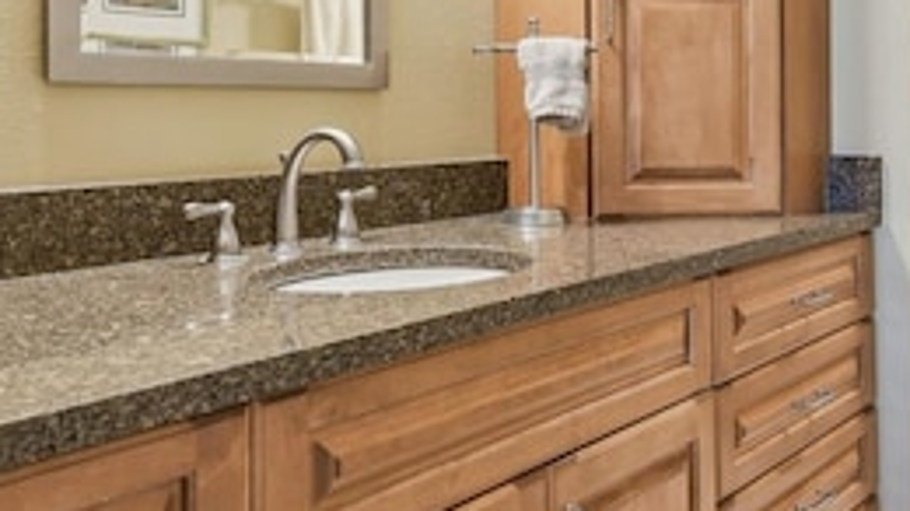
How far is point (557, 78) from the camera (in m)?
1.778
